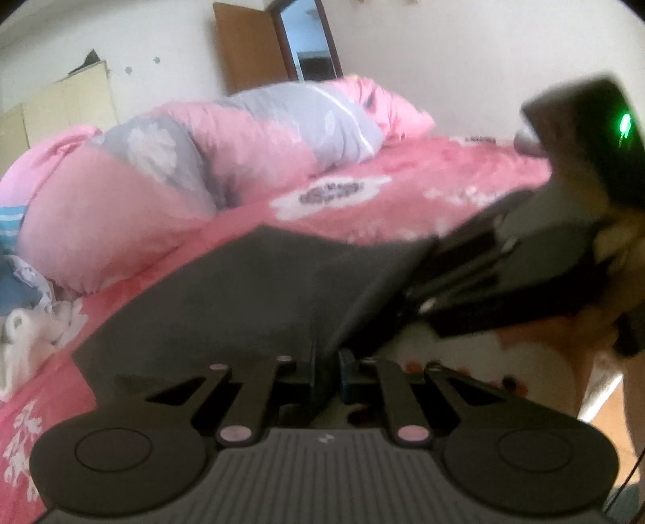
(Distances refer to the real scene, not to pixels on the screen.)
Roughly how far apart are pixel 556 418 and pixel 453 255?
0.415 ft

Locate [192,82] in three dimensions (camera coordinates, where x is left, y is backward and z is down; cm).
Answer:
(119.6, -212.3, -176.1)

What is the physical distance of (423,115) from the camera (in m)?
0.902

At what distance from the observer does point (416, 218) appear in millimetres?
355

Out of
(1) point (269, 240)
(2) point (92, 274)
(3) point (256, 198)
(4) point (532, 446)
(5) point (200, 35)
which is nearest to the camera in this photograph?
(4) point (532, 446)

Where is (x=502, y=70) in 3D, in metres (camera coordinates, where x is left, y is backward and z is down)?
(-0.963, -1.119, -1.111)

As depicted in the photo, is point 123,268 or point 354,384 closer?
point 354,384

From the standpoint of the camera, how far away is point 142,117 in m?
0.466

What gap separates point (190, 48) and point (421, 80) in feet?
6.770

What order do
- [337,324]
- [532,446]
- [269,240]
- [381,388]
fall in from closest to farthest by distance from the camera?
[532,446] < [381,388] < [337,324] < [269,240]

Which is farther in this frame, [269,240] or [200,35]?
[200,35]

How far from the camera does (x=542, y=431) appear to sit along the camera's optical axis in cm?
5.1

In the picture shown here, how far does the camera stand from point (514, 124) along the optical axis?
49.14 inches

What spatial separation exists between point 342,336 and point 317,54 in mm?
2901

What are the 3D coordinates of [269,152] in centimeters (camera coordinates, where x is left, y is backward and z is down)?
(11.5, -58.0, -25.6)

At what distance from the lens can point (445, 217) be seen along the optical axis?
336 millimetres

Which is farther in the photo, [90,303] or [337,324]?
[90,303]

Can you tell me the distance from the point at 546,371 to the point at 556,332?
33 millimetres

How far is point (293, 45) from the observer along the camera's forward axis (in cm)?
231.7

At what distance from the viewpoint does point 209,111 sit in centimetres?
52.2

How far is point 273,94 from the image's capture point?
609 millimetres

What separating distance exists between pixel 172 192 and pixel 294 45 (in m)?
2.809

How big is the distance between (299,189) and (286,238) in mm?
383
